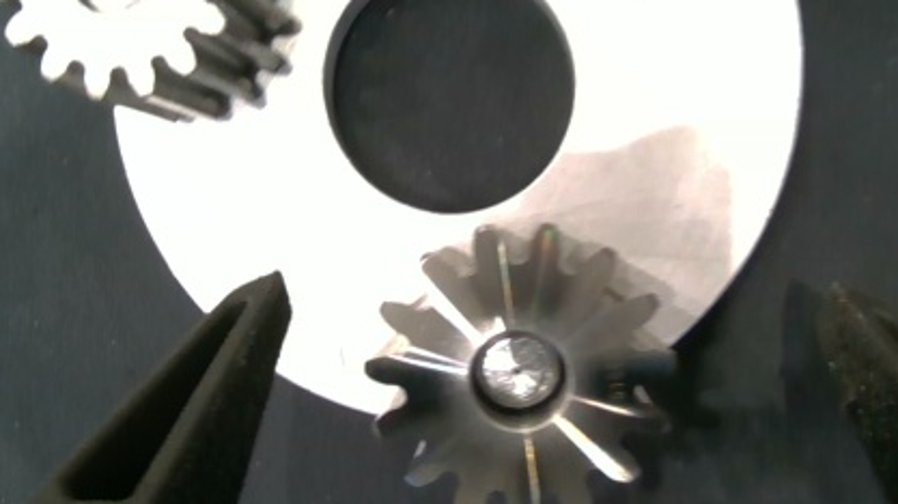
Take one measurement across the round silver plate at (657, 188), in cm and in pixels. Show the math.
Actual span ≈ 13.5 cm
Opposite edges: (128, 173), (782, 173)
Span in pixels = 782 - 128 = 654 px
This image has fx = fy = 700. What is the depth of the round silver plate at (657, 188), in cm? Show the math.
Distance = focal length × actual span / span in pixels = 700 × 13.5 / 654 = 14.4 cm
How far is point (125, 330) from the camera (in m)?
0.156
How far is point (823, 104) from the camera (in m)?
0.146
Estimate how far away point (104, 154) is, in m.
0.151
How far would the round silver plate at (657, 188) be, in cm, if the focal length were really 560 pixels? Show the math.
Distance = focal length × actual span / span in pixels = 560 × 13.5 / 654 = 11.6 cm
